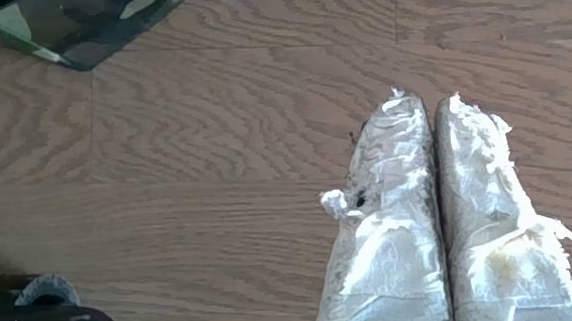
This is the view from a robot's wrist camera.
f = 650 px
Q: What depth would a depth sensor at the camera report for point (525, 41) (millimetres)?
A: 604
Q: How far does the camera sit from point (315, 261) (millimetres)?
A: 623
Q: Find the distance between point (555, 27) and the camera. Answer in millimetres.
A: 600
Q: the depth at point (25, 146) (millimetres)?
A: 687
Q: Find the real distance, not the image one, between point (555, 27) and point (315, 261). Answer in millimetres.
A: 321
